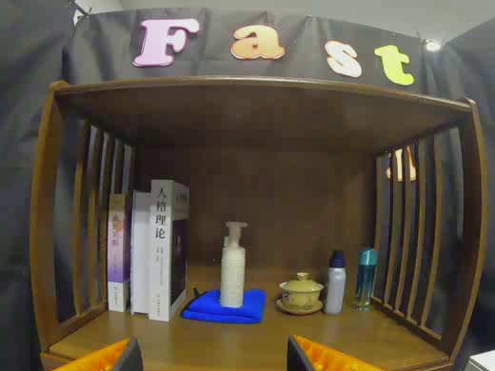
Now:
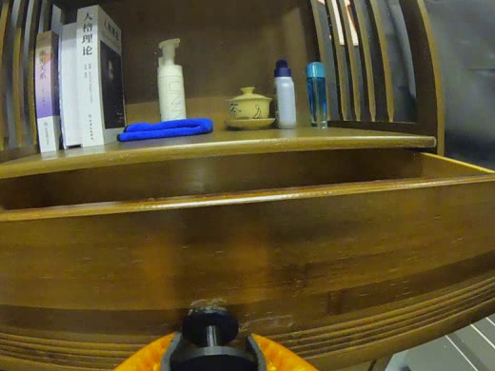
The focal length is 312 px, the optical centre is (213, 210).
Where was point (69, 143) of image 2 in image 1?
[136, 310]
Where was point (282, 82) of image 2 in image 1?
[335, 273]
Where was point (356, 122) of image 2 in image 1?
[394, 312]
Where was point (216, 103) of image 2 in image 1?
[271, 276]
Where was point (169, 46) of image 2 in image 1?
[236, 227]
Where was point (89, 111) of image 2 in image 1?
[158, 292]
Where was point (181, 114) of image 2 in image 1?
[239, 297]
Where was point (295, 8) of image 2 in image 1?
[360, 172]
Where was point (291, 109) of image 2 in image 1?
[339, 301]
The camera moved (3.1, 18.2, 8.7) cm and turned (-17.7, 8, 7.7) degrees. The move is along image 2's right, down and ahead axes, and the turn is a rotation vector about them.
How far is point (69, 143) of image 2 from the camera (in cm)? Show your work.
Match in image 1: (136, 310)
Lens distortion: too large to triangulate
Depth ≈ 43.8 cm
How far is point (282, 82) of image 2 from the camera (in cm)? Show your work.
Match in image 1: (335, 273)
Lens distortion: too large to triangulate
Depth ≈ 47.2 cm
